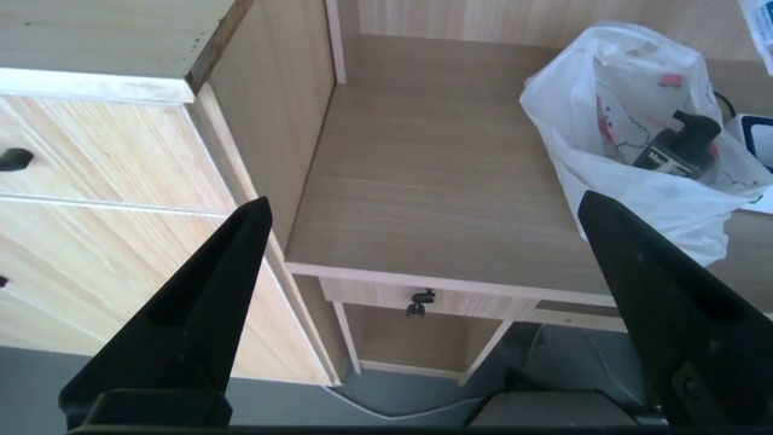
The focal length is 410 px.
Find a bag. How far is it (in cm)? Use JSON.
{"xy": [602, 98], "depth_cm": 57.2}
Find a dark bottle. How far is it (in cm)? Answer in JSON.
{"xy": [678, 155], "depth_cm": 42.0}
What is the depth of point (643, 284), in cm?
9.6
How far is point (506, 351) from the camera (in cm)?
106.6
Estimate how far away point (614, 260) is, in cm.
10.9
